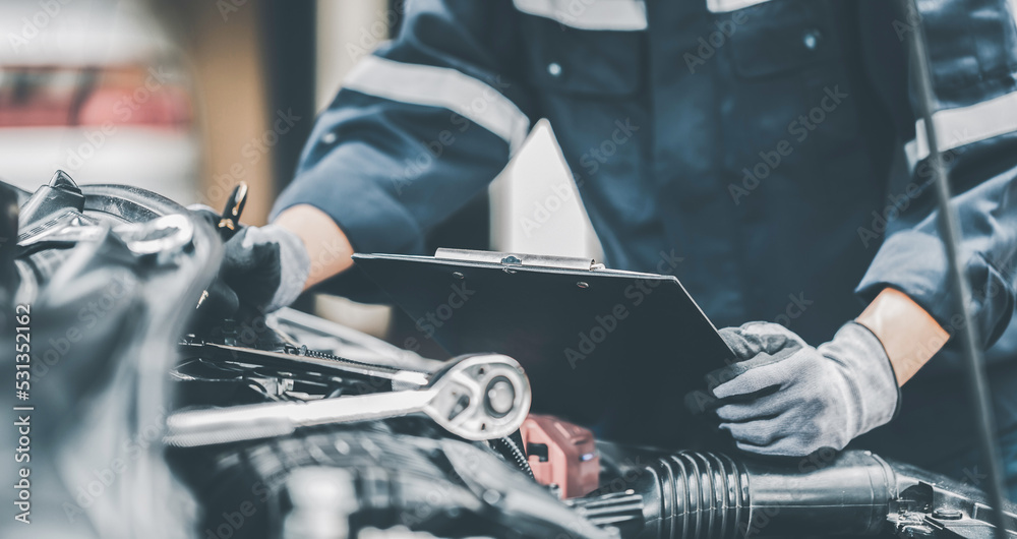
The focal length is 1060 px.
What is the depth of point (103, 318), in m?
0.541
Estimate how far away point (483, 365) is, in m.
0.627
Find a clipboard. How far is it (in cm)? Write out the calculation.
Location: (566, 332)
Opposite edges: (353, 255), (704, 383)
Size in pixels = sqrt((704 - 353)**2 + (383 - 255)**2) = 374 px
Physical size ~ 26.5 cm
Distance from the camera = focal length * physical size / size in pixels = 1060 * 26.5 / 374 = 75.1 cm
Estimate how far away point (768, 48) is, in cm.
112.0
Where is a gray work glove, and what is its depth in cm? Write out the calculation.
Location: (802, 388)
Opposite edges: (713, 393), (896, 384)
Size in pixels = sqrt((896 - 713)**2 + (393 - 384)**2) = 183 px
Physical size ~ 13.6 cm
Distance from the camera = focal length * physical size / size in pixels = 1060 * 13.6 / 183 = 78.8 cm
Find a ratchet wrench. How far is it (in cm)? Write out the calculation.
Location: (442, 400)
Opposite edges: (168, 430), (528, 391)
Size in pixels = sqrt((528 - 168)**2 + (430 - 391)**2) = 362 px
Physical size ~ 21.4 cm
Distance from the camera = focal length * physical size / size in pixels = 1060 * 21.4 / 362 = 62.7 cm
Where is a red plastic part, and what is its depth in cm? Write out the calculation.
Location: (561, 455)
Opposite edges: (527, 418), (594, 489)
Size in pixels = sqrt((594 - 527)**2 + (489 - 418)**2) = 98 px
Physical size ~ 7.3 cm
Distance from the camera = focal length * physical size / size in pixels = 1060 * 7.3 / 98 = 79.0 cm
